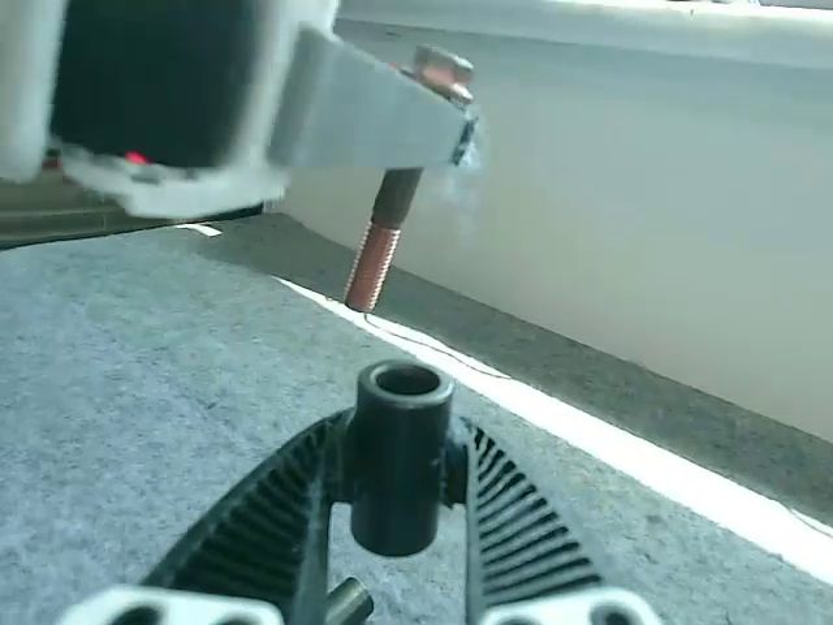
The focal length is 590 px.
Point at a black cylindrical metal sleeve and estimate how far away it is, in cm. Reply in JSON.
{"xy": [397, 430], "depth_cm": 11.1}
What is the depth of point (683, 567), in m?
0.298
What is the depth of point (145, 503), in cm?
29.9
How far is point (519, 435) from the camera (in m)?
0.387
